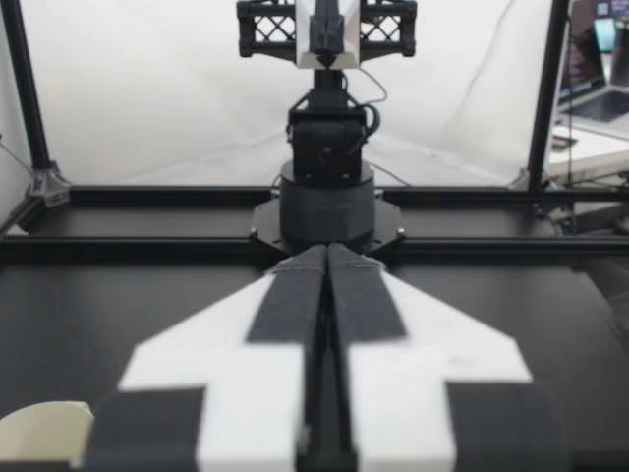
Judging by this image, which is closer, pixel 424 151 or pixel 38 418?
pixel 38 418

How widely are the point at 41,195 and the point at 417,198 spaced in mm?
501

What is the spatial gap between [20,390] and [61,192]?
362 millimetres

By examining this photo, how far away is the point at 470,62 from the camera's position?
873mm

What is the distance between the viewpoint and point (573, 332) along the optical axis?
621 mm

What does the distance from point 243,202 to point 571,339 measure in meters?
0.451

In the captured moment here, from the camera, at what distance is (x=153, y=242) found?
0.739 m

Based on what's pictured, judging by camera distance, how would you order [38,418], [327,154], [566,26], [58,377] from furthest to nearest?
[566,26] → [327,154] → [58,377] → [38,418]

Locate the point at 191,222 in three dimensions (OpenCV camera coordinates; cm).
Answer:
(-18.1, -1.3, 79.5)

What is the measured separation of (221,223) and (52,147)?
0.286 metres

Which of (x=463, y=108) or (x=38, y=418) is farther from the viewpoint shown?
(x=463, y=108)

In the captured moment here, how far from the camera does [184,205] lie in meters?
0.842

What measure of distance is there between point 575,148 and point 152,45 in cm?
74.2

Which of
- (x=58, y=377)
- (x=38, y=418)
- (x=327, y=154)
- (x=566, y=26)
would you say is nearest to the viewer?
(x=38, y=418)

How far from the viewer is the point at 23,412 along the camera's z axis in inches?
16.09

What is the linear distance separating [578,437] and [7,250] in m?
0.634

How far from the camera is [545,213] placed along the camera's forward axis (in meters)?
0.867

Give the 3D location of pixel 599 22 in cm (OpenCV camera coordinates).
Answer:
(57.8, -46.1, 136.5)

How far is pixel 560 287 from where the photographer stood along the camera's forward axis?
69.7 centimetres

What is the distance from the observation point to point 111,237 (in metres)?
0.743

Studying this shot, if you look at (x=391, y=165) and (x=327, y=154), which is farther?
(x=391, y=165)

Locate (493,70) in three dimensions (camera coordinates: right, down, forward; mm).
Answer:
(224, -228, 877)

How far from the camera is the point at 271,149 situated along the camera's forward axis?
93.0cm
